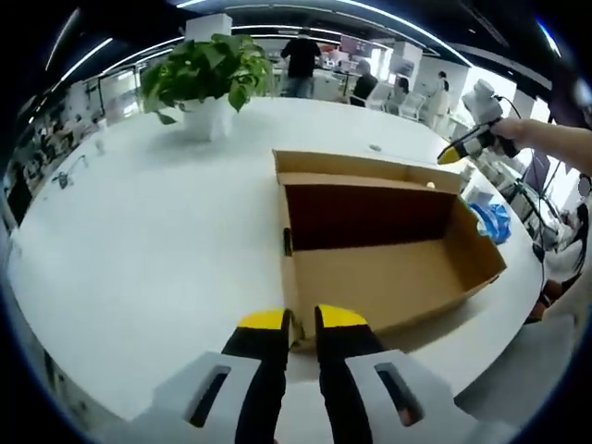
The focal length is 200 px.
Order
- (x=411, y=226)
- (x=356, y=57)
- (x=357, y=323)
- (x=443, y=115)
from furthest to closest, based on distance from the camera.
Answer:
(x=443, y=115)
(x=356, y=57)
(x=411, y=226)
(x=357, y=323)

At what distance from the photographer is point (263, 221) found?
28.1cm

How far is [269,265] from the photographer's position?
9.15 inches

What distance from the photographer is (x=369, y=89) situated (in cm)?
202.9

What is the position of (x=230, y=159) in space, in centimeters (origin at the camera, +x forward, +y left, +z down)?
(39.2, 15.7, -13.3)

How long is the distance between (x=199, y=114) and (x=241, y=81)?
133 mm

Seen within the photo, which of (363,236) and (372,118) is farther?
(372,118)

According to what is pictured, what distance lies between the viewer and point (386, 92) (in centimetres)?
216.4

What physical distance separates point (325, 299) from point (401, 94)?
3525 millimetres

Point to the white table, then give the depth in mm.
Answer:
(139, 240), 223 mm

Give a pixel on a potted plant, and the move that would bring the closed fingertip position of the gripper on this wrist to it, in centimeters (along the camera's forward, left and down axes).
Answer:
[209, 76], offset (17.3, 19.8, -35.9)

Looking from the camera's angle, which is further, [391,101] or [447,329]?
[391,101]

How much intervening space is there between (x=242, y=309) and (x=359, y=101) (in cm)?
276.1

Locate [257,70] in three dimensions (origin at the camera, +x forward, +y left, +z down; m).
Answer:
(0.393, 0.119, -0.394)

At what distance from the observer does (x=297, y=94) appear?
236.3 cm

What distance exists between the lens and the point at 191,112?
0.38 m

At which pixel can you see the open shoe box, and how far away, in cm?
(388,250), 26.7 cm

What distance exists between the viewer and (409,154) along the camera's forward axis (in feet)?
1.79

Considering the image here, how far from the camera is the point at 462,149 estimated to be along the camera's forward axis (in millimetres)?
240

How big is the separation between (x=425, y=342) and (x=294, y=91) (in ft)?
9.58
